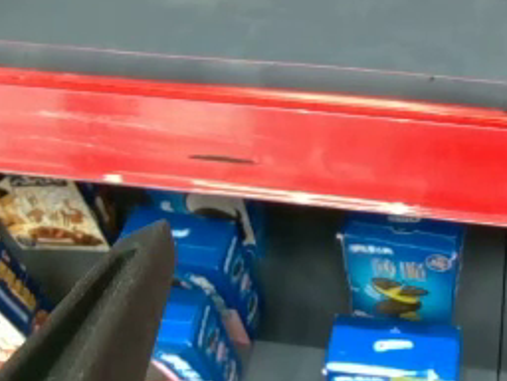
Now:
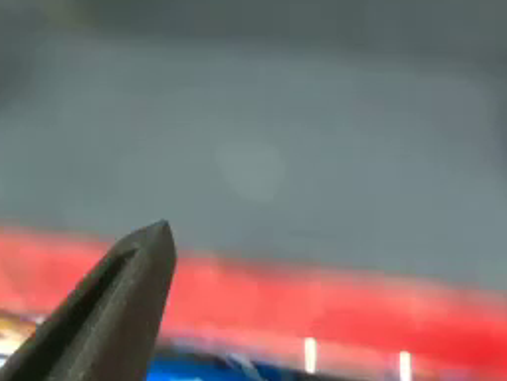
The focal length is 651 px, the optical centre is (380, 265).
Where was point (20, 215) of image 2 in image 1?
out of view
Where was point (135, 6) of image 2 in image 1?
out of view
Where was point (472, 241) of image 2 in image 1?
[455, 40]
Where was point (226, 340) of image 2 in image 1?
[161, 183]
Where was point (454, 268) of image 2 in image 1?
[434, 68]
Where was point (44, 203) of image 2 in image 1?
out of view
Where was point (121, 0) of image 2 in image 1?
out of view
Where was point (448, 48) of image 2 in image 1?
out of view
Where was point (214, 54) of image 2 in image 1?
out of view
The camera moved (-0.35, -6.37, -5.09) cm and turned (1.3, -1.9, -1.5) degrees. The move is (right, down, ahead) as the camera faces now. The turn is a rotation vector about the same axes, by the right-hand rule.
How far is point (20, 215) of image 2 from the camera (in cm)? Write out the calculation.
Same point in image 1: out of view, so can't triangulate
Depth by eye ≈ 30.7 cm
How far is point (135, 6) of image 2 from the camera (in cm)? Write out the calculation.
Same point in image 1: out of view, so can't triangulate
Depth by eye ≈ 40.7 cm
